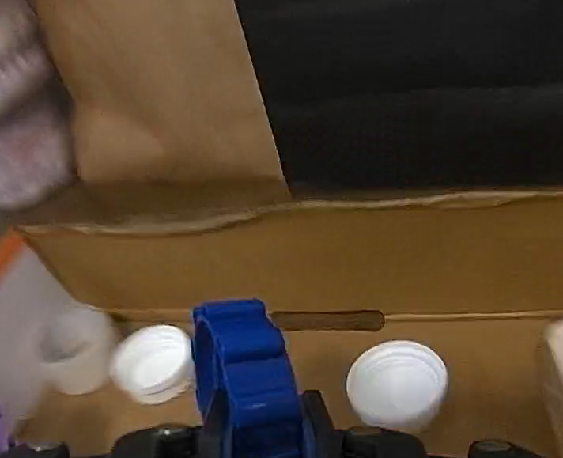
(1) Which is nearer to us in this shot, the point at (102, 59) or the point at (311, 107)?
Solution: point at (311, 107)
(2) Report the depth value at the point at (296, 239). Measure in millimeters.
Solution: 269
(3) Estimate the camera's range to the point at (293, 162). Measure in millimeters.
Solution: 387
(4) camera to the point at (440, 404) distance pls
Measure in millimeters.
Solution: 224
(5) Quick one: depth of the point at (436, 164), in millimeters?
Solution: 352
